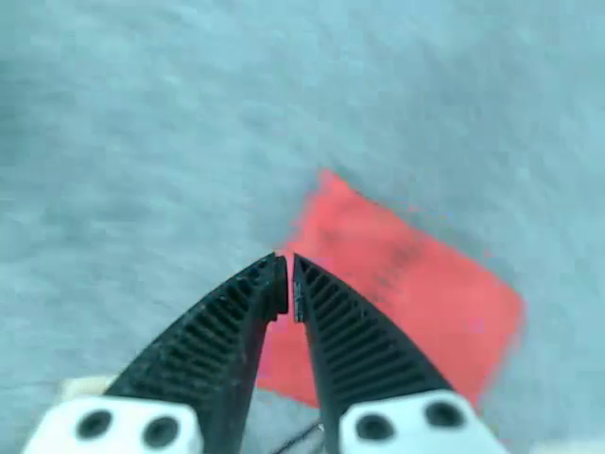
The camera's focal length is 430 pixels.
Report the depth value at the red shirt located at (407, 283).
31.2 cm
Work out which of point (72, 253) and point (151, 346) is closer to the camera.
Point (151, 346)
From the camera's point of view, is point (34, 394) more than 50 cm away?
No
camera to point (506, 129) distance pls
31.9 cm
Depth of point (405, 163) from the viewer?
30.8 cm
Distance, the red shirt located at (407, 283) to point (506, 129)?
13.6 cm
